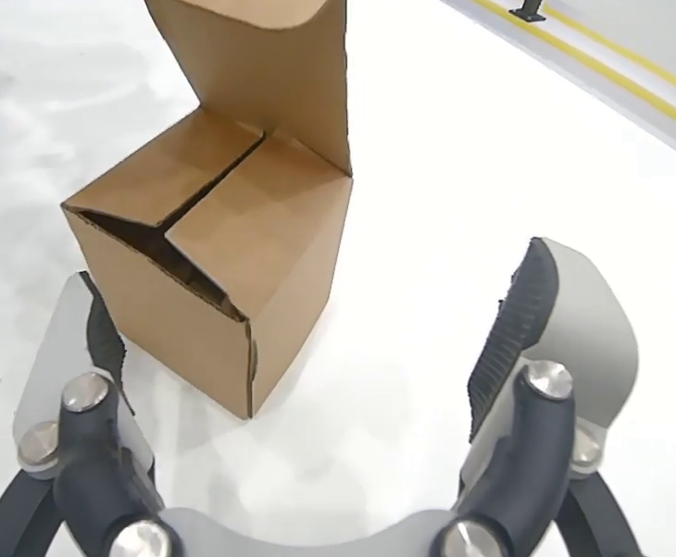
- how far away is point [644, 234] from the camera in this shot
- The camera is 29.7 centimeters from point [644, 234].
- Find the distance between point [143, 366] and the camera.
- Roughly 20.6 centimeters from the viewpoint.
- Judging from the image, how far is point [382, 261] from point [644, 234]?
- About 18.1 centimeters.
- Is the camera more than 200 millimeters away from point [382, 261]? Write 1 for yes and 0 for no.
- 1
